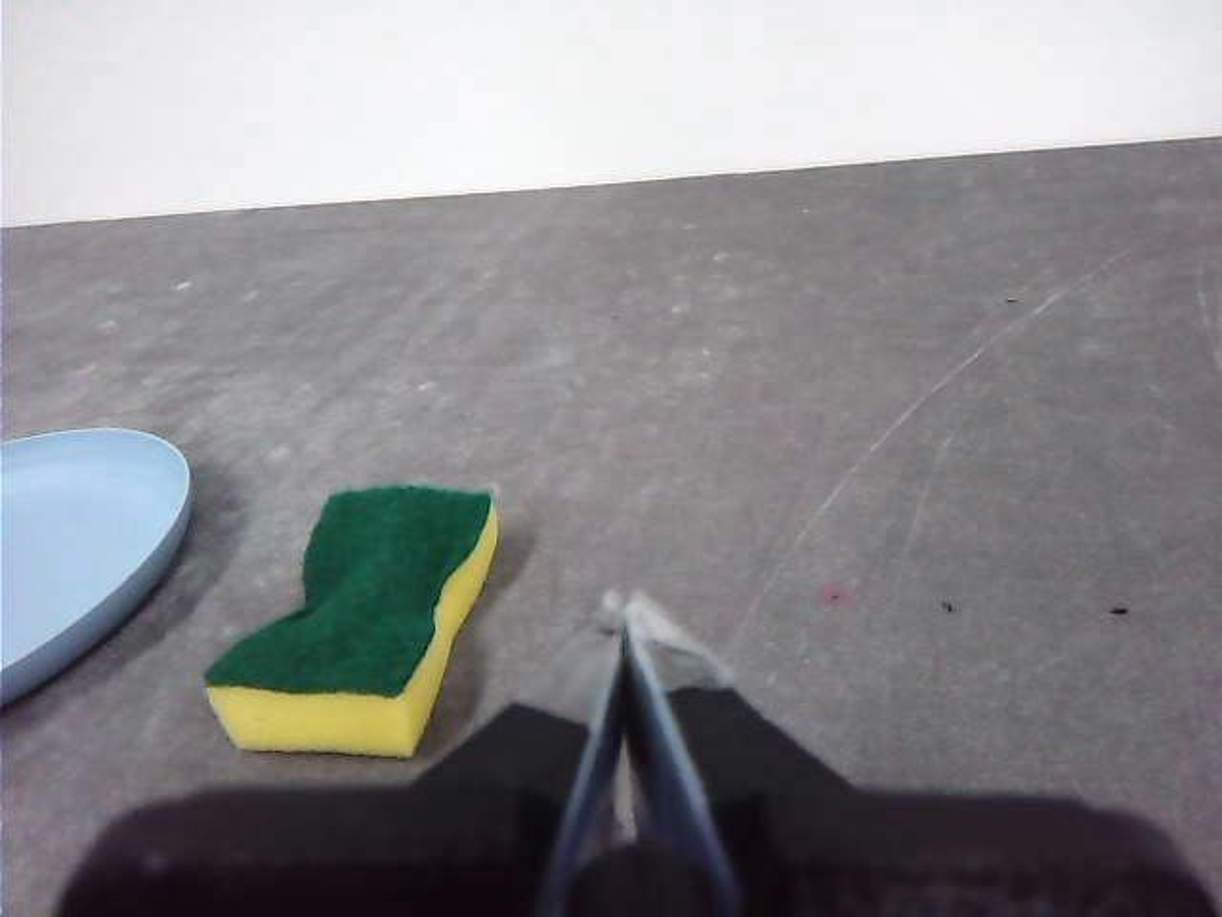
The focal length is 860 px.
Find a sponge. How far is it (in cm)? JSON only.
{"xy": [340, 677], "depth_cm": 26.5}
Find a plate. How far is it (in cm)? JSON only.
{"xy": [96, 497], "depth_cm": 41.4}
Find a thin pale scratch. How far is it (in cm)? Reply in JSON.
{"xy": [1054, 297], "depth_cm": 47.6}
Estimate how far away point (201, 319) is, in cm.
61.4
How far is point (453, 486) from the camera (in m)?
0.40
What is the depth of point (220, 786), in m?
0.27
